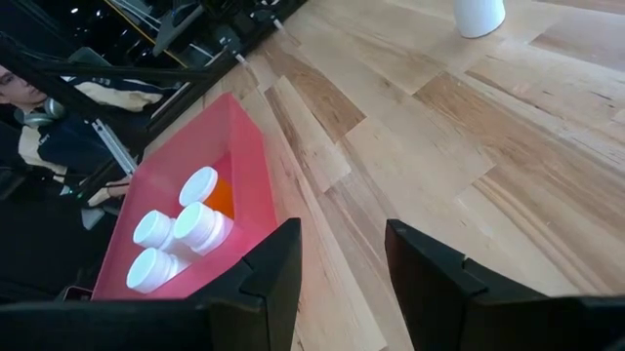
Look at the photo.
Query: How far is point <321, 241> away from point <505, 267>? I need it in cm. Format: JSON
Result: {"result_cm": 13.8}
Query: What's the extra depth of point <83, 153> beyond point <426, 223>? I need it in cm. Format: JSON
Result: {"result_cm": 117.0}
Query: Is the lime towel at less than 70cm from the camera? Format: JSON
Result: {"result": null}
